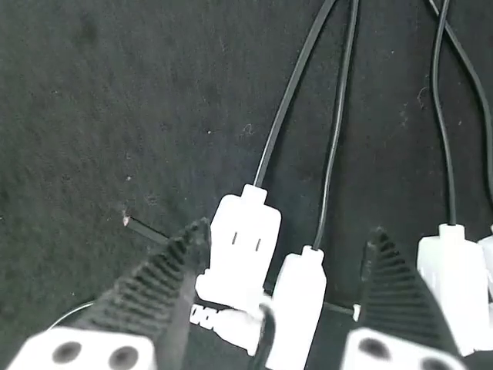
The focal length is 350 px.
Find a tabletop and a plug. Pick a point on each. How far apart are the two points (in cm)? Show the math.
Tabletop: pixel (116, 92), depth: about 17.3 cm
Plug: pixel (298, 297), depth: about 15.5 cm
Gap in the image plane: about 12.8 cm
Depth gap = 17.3 - 15.5 = 1.8 cm
Total distance = sqrt(gap in the image plane^2 + depth gap^2) = sqrt(12.8^2 + 1.8^2) = 12.9 cm
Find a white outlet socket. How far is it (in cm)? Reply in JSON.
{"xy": [243, 247], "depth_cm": 15.7}
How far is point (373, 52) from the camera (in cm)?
17.3
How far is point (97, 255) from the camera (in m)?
0.181
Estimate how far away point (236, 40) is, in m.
0.172
